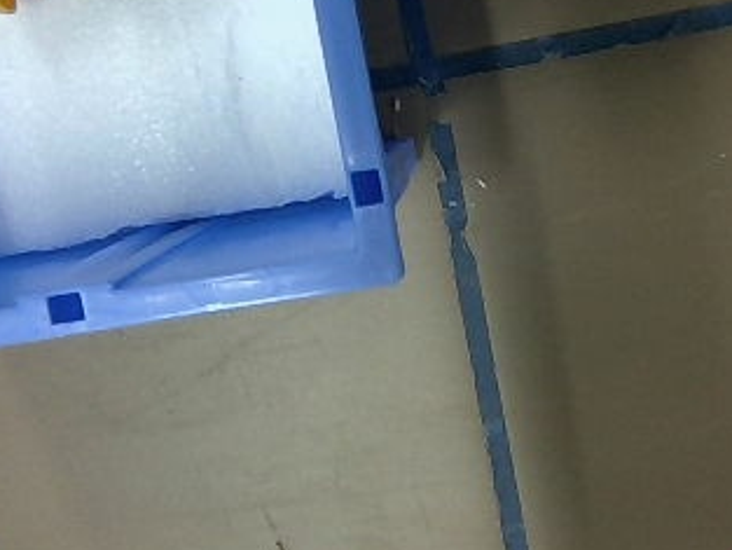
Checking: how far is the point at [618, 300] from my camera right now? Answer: 460 mm.
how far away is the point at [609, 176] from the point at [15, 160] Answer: 240 mm.
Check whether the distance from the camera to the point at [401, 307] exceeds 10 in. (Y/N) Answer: Y.
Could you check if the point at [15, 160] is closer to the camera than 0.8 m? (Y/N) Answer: Y.
